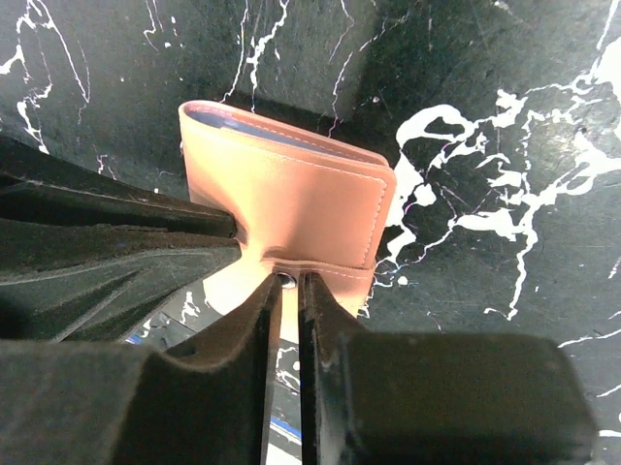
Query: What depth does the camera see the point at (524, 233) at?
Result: 12.3cm from the camera.
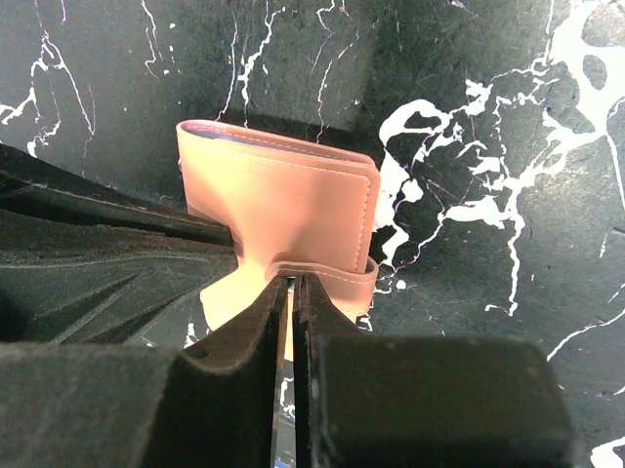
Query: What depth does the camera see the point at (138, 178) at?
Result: 17.8cm from the camera.
